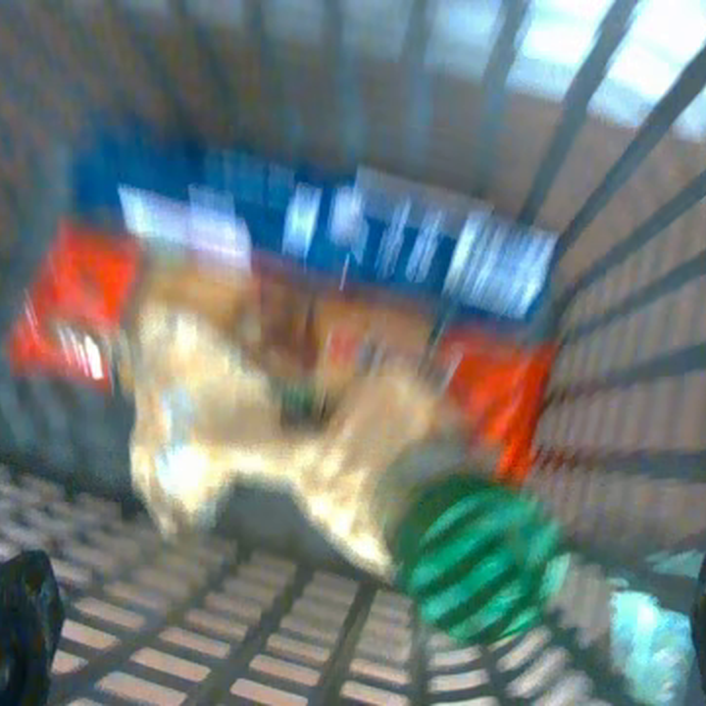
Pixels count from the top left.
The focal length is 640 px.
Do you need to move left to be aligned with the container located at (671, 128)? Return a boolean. False
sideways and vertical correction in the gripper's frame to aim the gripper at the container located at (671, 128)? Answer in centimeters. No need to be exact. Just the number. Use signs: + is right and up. 11, 5
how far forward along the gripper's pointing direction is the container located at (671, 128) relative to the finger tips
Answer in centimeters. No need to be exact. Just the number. 18
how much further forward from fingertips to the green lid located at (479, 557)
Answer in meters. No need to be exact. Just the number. 0.13
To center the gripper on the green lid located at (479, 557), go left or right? right
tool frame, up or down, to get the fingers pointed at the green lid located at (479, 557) down
